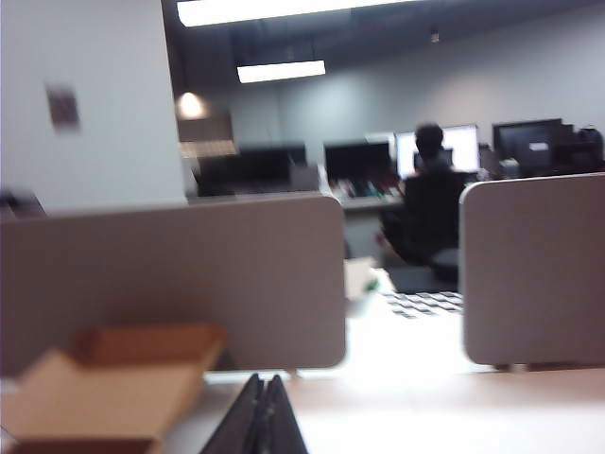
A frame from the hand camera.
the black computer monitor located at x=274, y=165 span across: 255 millimetres
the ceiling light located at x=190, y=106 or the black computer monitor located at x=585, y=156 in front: the black computer monitor
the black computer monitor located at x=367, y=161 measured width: 372 millimetres
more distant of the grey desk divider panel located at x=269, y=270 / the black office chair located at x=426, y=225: the black office chair
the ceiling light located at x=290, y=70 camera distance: 5042 millimetres
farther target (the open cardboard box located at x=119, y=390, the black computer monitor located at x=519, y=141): the black computer monitor
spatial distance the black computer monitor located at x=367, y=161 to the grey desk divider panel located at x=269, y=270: 3746 millimetres
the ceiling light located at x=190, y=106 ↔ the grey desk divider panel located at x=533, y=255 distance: 4675 millimetres
